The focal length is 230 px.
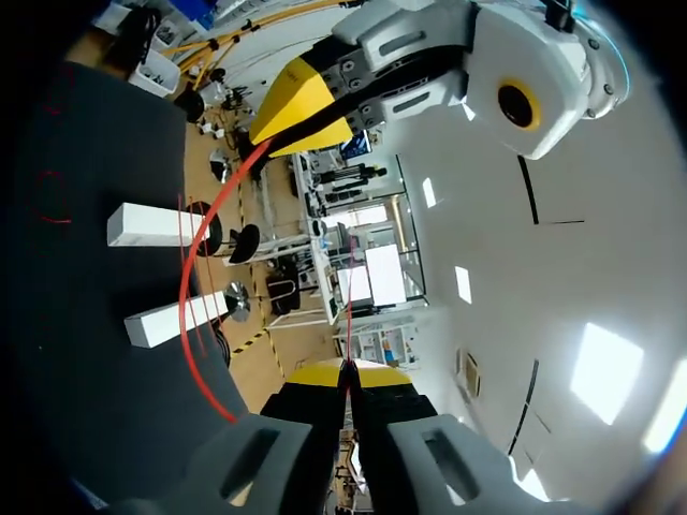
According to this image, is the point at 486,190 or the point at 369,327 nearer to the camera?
the point at 486,190

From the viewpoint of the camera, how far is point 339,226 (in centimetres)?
357.6

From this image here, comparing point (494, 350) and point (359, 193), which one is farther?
point (359, 193)

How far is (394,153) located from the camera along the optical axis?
5.337 metres

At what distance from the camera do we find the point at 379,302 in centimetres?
234.8

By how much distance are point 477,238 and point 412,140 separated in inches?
126.46

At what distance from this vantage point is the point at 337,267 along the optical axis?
314.6 centimetres

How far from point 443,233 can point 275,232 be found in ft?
10.203

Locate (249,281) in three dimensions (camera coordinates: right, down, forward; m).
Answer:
(-1.006, 0.193, 2.129)

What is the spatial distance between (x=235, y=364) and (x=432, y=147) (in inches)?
170.05

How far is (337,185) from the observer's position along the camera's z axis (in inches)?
173.43

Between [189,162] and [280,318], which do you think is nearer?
[189,162]

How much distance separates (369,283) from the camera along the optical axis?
238.5 centimetres

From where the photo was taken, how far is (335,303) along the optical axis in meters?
2.273

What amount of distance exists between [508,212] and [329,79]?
238.4 centimetres

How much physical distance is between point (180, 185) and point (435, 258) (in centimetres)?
519.3

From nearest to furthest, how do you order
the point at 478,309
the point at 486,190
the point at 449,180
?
the point at 486,190 < the point at 478,309 < the point at 449,180

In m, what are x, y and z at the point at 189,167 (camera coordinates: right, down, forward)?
(-1.306, -0.775, 1.391)

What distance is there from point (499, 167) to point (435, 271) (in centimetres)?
372.7

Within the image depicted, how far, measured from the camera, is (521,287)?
5.793 ft

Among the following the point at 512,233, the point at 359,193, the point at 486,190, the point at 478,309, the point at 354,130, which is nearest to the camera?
the point at 354,130

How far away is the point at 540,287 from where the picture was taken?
1426 millimetres

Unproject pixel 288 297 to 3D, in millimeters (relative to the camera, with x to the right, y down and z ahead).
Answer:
(-431, 249, 1551)
